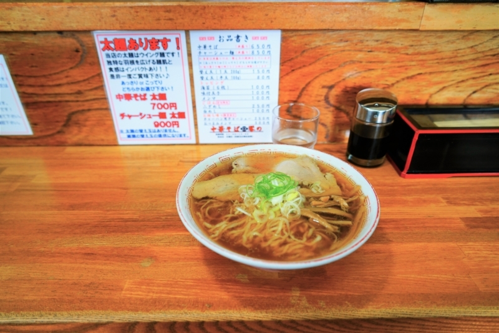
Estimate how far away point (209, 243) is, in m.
0.36
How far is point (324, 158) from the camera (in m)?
0.36
